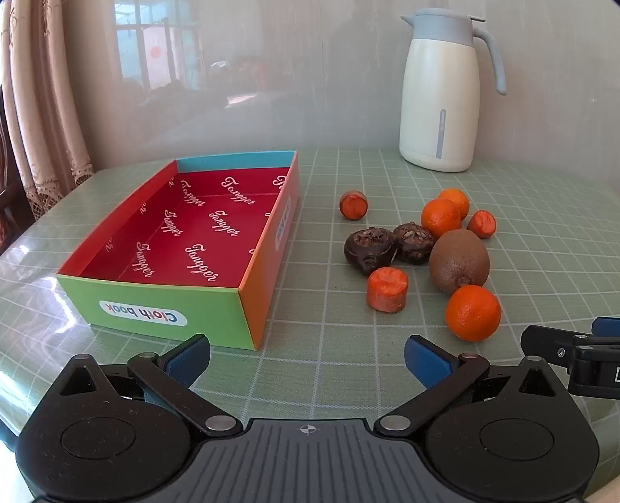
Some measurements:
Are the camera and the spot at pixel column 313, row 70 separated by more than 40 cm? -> Yes.
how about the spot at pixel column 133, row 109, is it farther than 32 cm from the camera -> Yes.
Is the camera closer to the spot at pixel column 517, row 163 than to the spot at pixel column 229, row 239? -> No.
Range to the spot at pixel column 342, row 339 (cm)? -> 19.4
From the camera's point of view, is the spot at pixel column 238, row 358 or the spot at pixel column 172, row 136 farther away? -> spot at pixel column 172, row 136
